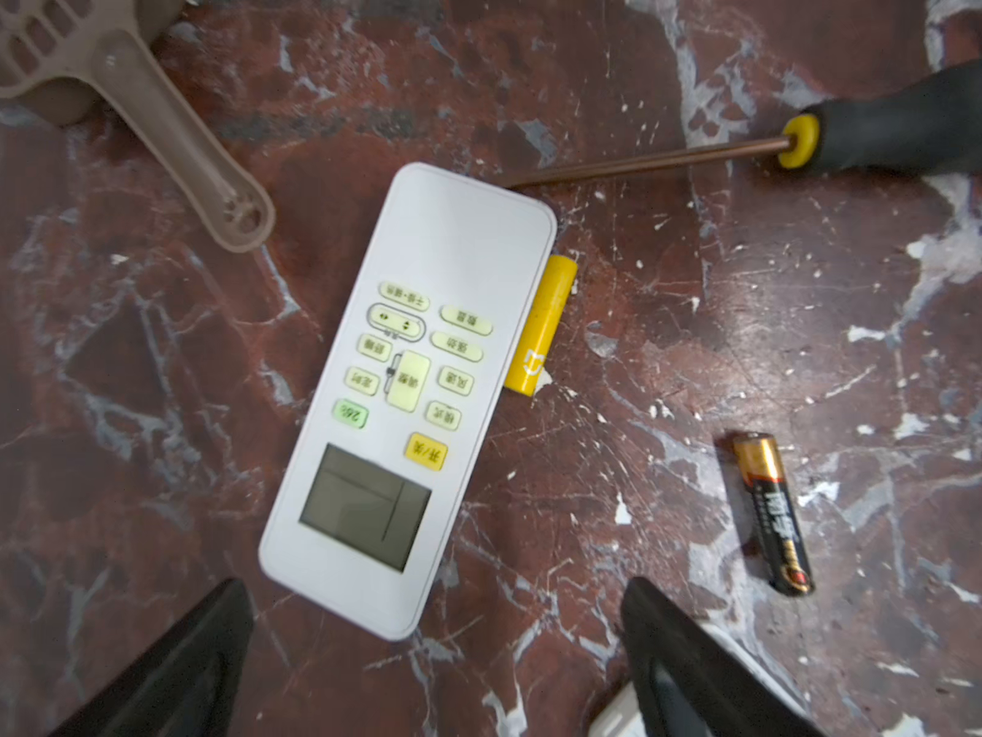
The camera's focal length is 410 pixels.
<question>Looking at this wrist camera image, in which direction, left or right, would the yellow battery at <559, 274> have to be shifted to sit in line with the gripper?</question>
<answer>Left.</answer>
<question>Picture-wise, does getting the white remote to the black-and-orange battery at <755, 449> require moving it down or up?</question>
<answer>Down.</answer>
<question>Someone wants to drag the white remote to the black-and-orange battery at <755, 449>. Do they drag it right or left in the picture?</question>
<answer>Right.</answer>
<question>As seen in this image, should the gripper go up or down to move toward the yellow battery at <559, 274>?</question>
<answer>Up.</answer>
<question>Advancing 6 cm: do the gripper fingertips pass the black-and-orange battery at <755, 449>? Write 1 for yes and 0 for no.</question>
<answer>1</answer>
